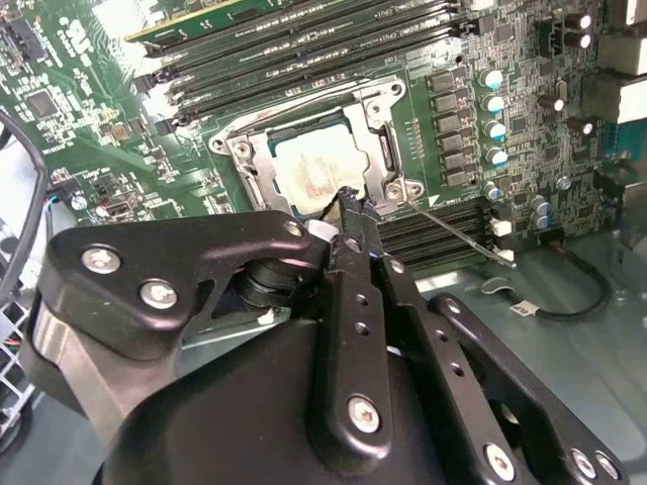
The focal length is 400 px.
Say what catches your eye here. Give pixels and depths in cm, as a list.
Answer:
- thin metal locking lever (461, 235): 23.5 cm
- cover (380, 121): 20.2 cm
- cpu (314, 168): 20.7 cm

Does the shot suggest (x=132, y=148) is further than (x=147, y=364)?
Yes

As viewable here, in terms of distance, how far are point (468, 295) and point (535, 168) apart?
0.267ft

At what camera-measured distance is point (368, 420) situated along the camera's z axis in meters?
0.062

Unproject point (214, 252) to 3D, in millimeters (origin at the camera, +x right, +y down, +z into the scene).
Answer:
(-23, 3, 88)

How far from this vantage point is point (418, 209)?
0.741ft

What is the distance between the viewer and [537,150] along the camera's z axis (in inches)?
8.44

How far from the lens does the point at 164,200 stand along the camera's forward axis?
0.223 metres

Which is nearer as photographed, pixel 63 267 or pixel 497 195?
pixel 63 267

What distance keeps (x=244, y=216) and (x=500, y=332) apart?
0.165m

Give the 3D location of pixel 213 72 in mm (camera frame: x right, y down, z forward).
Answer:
(-50, -79, 187)

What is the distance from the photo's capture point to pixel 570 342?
0.632 feet

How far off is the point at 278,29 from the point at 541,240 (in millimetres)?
193

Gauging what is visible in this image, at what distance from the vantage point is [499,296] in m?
0.232

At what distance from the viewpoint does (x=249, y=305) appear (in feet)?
0.347

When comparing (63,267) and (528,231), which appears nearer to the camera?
(63,267)

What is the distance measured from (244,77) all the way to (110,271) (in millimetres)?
146

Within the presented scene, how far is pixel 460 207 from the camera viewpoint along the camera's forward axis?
8.95 inches
